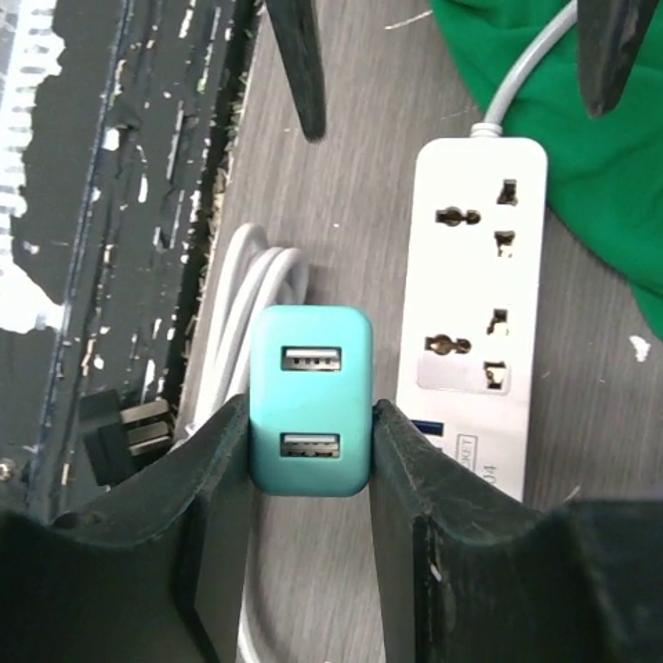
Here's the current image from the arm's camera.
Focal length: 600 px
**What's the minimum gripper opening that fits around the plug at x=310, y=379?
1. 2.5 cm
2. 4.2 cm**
1

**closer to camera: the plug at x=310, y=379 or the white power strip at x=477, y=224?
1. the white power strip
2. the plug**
2

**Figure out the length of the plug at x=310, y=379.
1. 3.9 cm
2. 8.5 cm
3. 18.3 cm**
1

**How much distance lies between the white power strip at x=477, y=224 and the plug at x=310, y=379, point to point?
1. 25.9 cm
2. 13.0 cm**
2

